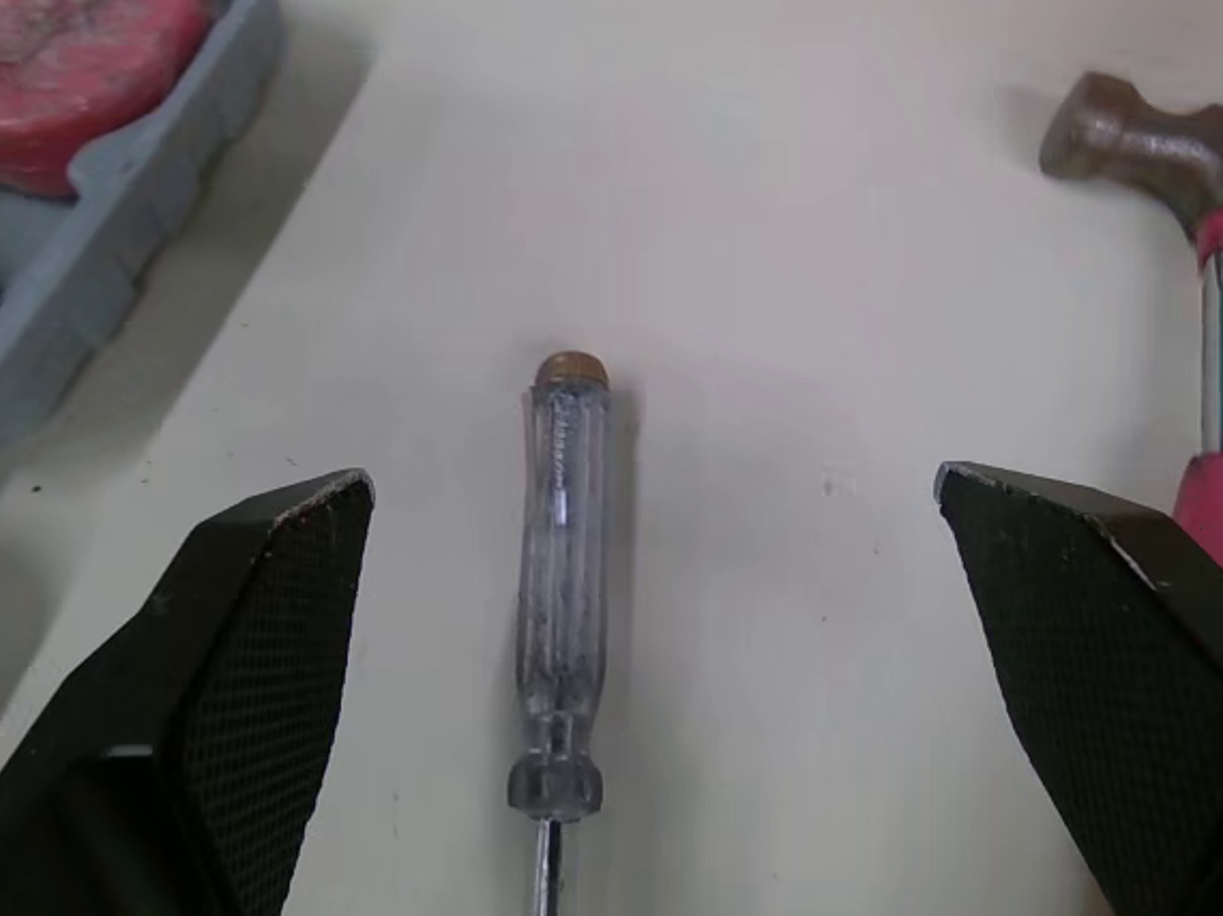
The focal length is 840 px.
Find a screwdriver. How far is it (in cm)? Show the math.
Pixel: (558, 558)
Edges: (516, 645), (606, 648)
Apparent span = sqrt((606 - 516)^2 + (648 - 645)^2) = 90 px
Actual span ≈ 1.4 cm
Depth = focal length * actual span / apparent span = 840 * 1.4 / 90 = 13.1 cm
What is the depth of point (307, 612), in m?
0.079
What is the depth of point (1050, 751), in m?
0.079
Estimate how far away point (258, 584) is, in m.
0.069
